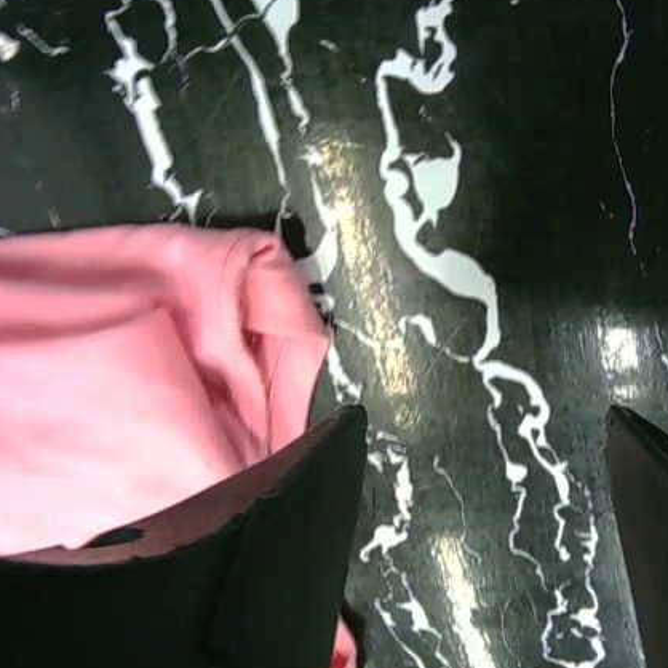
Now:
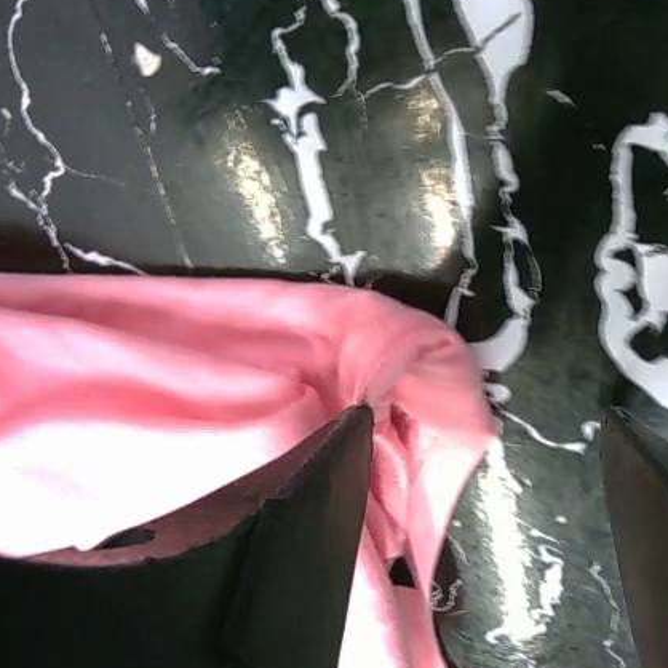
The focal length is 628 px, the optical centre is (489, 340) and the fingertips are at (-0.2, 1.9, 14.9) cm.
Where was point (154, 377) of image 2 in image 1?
[36, 319]
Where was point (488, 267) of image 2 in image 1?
[299, 191]
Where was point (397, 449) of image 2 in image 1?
[250, 368]
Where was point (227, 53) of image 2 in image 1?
[72, 35]
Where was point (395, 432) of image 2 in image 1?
[248, 353]
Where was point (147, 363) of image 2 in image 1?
[29, 308]
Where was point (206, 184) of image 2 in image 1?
[65, 149]
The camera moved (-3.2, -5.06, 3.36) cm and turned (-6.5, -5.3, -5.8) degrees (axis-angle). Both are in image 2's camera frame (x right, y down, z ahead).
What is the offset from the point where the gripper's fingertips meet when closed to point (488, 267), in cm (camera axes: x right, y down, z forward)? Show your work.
Same point in image 1: (299, 191)
Lens distortion: small
With the camera's turn undone = (299, 191) rotated by (6.5, 5.3, 5.8) degrees = (375, 102)
Disparity in y = 102 − 267 = -165 px
Pixels from centre = 102 − 340 = -238 px
Depth = (focal length × move down − pixels from centre × move ahead) / disparity = (628 × (-5.06) − (-238) × 3.36) / (-165) = (-3177.68 − (-799.68)) / (-165) = -2378 / (-165) = 14.4 cm
Right of the camera = (x − centre x) × depth / focal length = (488 − 489) × 14.4 / 628 = 0.0 cm
Down from the camera = (y − centre y) × depth / focal length = (267 − 340) × 14.4 / 628 = -1.7 cm
From the fingertips = (right, down, depth) − fingertips = (0.0, -1.7, 14.4) − (-0.2, 1.9, 14.9) = (0.2, -3.6, -0.5) cm
Is that point where the fingertips would close? no
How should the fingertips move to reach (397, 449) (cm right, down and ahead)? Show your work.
Same point in image 1: (250, 368)
Lens distortion: small
With the camera's turn undone = (250, 368) rotated by (6.5, 5.3, 5.8) degrees = (316, 276)
Disparity in y = 276 − 449 = -173 px
Pixels from centre = 276 − 340 = -64 px
Depth = (focal length × move down − pixels from centre × move ahead) / disparity = (628 × (-5.06) − (-64) × 3.36) / (-173) = (-3177.68 − (-215.04)) / (-173) = -2962.64 / (-173) = 17.1 cm
Right of the camera = (x − centre x) × depth / focal length = (397 − 489) × 17.1 / 628 = -2.5 cm
Down from the camera = (y − centre y) × depth / focal length = (449 − 340) × 17.1 / 628 = 3.0 cm
From the fingertips = (right, down, depth) − fingertips = (-2.5, 3.0, 17.1) − (-0.2, 1.9, 14.9) = (-2.3, 1.1, 2.2) cm
Is that point where the fingertips would close? no
